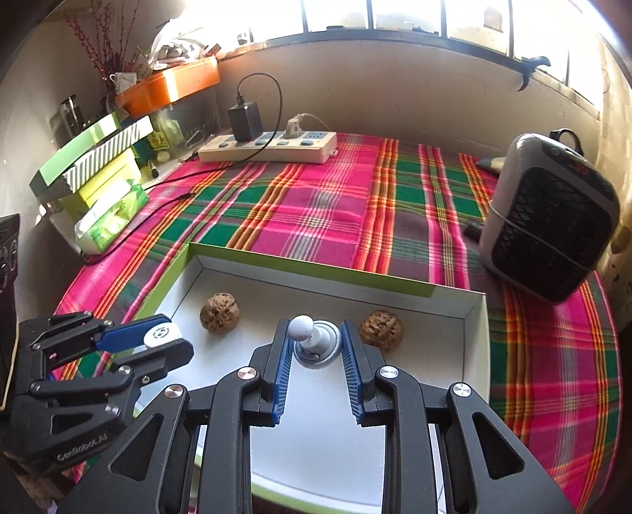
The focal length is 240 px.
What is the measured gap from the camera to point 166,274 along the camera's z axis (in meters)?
0.17

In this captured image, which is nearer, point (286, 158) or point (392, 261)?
point (392, 261)

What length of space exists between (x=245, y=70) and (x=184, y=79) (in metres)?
0.15

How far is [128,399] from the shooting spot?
7.4 cm

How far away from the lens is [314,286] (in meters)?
0.18

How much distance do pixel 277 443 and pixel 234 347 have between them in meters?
0.08

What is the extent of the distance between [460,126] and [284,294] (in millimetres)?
455

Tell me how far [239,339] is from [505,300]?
224 mm

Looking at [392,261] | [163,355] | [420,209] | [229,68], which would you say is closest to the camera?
[163,355]

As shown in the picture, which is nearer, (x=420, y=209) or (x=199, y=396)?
(x=199, y=396)

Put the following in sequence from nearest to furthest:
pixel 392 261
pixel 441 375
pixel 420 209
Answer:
1. pixel 441 375
2. pixel 392 261
3. pixel 420 209

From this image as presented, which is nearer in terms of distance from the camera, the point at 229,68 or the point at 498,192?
the point at 498,192

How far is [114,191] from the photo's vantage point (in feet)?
0.92

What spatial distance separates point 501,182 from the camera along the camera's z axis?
14.0cm

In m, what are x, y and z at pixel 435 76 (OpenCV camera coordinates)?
(0.225, -0.348, 0.304)

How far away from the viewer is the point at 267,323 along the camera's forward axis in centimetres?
17.6

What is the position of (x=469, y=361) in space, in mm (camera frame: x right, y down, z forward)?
(103, 64, 129)

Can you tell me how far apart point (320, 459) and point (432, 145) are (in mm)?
522

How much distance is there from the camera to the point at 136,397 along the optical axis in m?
0.08

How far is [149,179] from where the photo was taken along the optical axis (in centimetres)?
40.8

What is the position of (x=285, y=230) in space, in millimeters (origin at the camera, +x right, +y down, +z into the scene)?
(-29, -35, 243)

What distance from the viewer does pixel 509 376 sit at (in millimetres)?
123

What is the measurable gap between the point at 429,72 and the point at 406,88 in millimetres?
60
